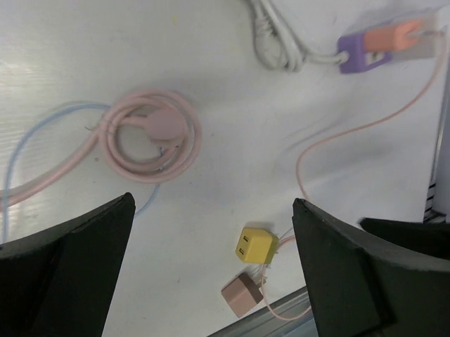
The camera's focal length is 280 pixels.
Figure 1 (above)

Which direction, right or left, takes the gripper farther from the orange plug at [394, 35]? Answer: left
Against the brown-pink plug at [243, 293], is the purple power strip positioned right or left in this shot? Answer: right
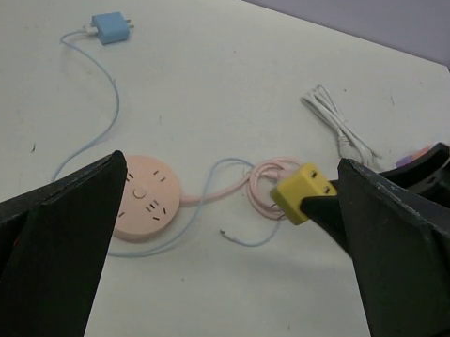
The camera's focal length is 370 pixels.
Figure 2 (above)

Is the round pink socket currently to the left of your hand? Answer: yes
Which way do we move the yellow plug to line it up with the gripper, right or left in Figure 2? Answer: left
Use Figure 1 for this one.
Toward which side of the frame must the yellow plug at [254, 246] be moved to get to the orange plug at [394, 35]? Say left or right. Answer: right
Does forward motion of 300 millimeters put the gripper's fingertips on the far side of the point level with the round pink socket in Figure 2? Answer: yes
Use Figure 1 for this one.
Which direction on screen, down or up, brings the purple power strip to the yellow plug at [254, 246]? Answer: down
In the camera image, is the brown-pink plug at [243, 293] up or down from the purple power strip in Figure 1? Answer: down
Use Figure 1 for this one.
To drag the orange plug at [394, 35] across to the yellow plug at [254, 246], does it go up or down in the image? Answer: down
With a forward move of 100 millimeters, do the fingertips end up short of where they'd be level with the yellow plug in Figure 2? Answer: no
